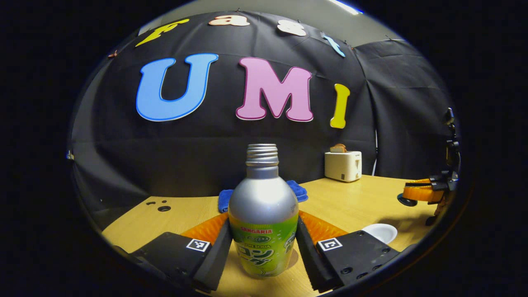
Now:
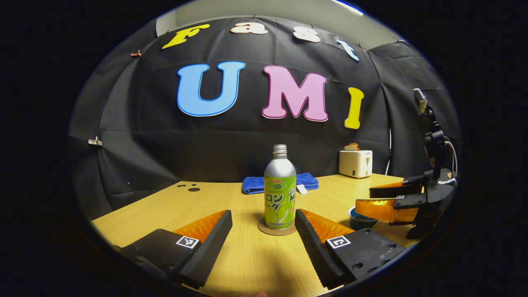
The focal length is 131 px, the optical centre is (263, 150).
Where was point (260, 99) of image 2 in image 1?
[235, 97]
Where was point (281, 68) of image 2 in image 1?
[261, 60]
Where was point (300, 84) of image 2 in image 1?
[282, 79]
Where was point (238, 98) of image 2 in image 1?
[206, 96]
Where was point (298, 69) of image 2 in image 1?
[280, 63]
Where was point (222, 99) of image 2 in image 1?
[187, 98]
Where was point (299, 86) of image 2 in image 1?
[281, 81]
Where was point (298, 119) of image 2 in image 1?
[279, 120]
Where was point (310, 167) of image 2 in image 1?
[294, 173]
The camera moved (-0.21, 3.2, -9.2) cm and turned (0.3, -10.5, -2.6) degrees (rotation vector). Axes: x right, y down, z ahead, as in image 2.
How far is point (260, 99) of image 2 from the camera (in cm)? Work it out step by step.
Match in image 1: (235, 97)
Lens distortion: too large to triangulate
Depth by eye ≈ 57.3 cm
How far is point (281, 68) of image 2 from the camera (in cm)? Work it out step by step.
Match in image 1: (261, 60)
Lens distortion: too large to triangulate
Depth by eye ≈ 58.4 cm
